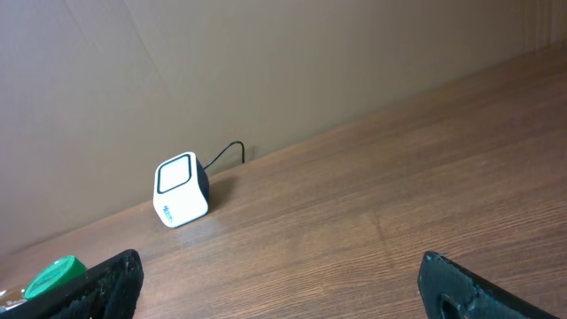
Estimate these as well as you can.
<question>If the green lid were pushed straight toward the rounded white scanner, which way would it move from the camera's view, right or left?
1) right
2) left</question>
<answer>1</answer>
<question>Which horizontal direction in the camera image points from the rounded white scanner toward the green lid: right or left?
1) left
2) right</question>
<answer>1</answer>
